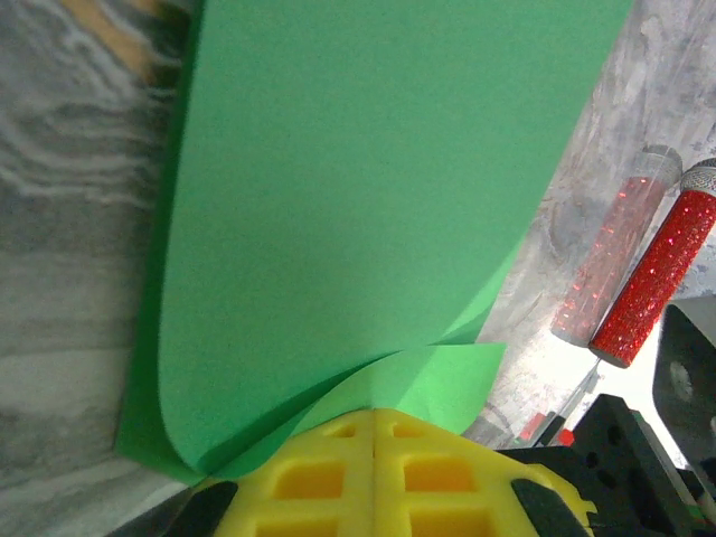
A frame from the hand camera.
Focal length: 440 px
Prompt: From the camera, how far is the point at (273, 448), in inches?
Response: 2.7in

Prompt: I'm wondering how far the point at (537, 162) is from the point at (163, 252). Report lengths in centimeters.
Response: 9.8cm

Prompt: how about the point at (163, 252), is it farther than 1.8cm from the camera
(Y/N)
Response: Y

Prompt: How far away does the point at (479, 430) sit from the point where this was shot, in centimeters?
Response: 20.0cm

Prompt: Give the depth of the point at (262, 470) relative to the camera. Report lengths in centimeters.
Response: 6.7cm

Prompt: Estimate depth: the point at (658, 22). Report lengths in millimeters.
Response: 150mm

